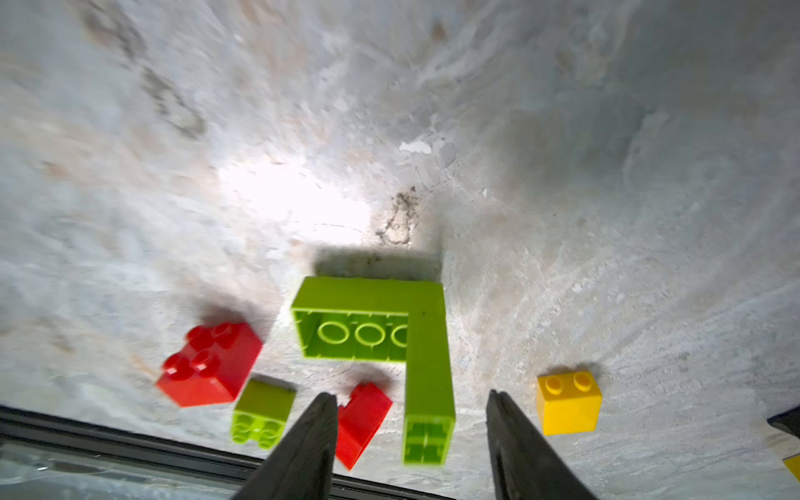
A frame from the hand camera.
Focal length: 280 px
Q: is it lined up with the lime L-piece at pixel 426,346 within 1 inch or not
A: Yes
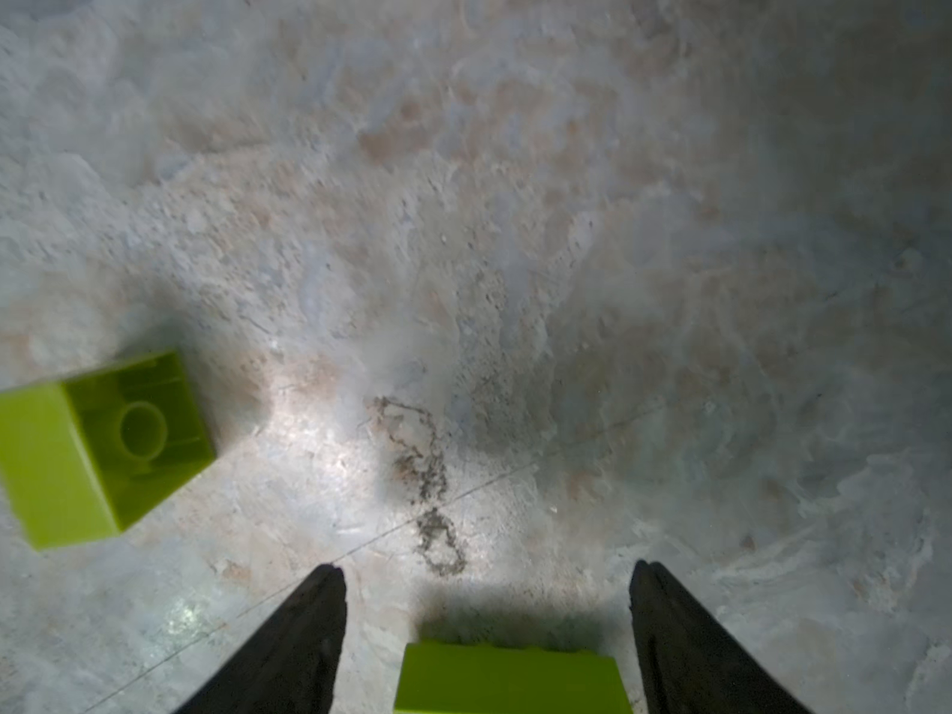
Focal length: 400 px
Q: is it lined up with the small lime brick at pixel 93,443 within 2 inches or not
A: No
